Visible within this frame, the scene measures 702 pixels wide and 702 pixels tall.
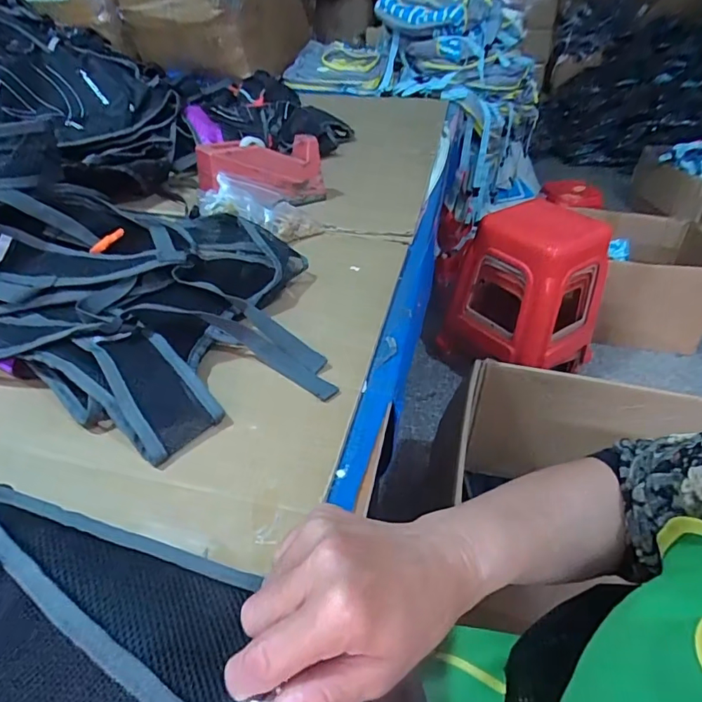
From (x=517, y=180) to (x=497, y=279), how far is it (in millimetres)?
1024

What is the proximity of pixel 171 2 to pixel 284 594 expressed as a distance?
2178 mm

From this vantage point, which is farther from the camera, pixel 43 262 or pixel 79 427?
pixel 43 262

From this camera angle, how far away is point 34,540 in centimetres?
30.8

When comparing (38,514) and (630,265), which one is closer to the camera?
(38,514)

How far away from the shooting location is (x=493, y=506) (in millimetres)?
293

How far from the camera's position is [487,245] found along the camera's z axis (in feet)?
5.106

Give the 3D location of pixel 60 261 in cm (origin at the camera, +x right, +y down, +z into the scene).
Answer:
(-31.9, -9.8, 54.2)

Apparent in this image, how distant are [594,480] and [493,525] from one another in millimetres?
108

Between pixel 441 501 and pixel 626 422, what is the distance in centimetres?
50.0

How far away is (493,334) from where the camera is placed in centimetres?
157.2

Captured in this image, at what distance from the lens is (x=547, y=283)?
57.17 inches

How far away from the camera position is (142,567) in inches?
12.06

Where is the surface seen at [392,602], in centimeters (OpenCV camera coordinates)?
(1.8, 10.7, 21.0)

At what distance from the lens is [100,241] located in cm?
58.0

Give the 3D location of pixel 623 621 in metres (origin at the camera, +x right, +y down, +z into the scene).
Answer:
(0.150, 0.149, 0.273)

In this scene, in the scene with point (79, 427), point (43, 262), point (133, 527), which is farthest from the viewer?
point (43, 262)

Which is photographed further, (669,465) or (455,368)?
(455,368)

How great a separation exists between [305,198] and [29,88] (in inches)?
22.59

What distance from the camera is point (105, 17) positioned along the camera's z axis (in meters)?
1.931

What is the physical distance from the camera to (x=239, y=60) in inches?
74.68

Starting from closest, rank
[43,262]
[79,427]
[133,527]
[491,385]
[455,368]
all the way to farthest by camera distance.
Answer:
[133,527] → [79,427] → [43,262] → [491,385] → [455,368]

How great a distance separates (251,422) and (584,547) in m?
0.278
